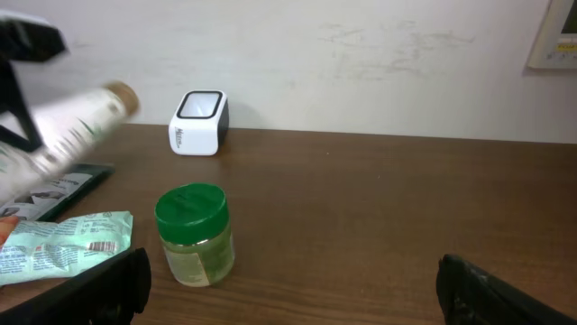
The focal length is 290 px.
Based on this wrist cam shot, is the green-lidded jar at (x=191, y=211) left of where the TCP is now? yep
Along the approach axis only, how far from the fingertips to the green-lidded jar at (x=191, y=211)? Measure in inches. Something like 5.7 in.
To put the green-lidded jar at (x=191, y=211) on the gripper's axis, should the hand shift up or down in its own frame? Move the gripper down.
